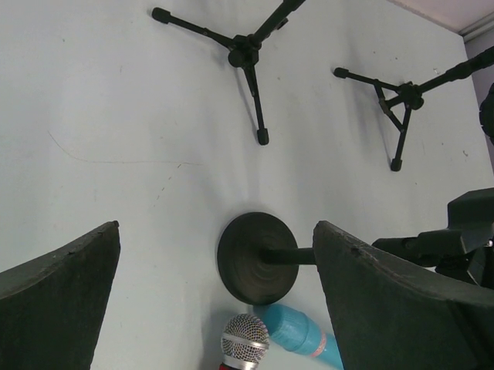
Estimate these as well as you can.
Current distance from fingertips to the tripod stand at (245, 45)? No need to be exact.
0.33 metres
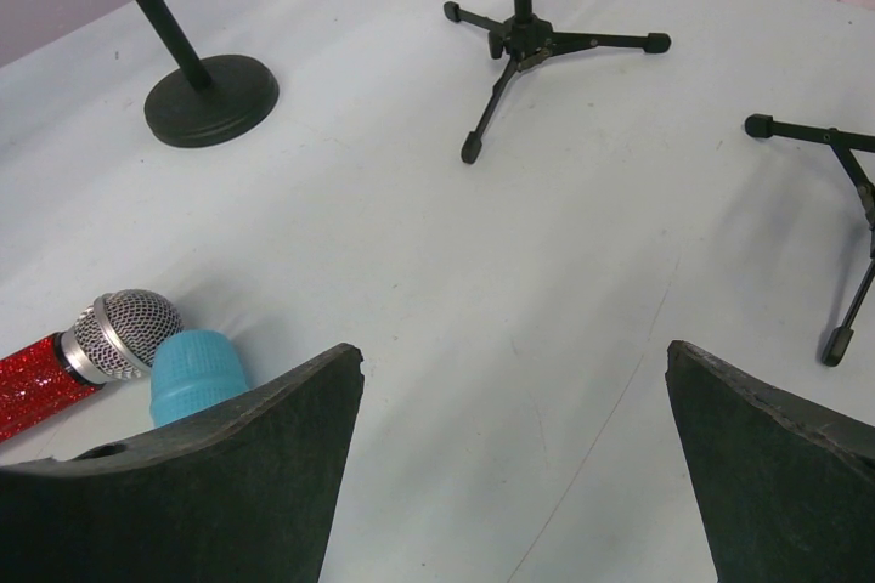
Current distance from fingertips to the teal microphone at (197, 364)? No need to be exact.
0.20 metres
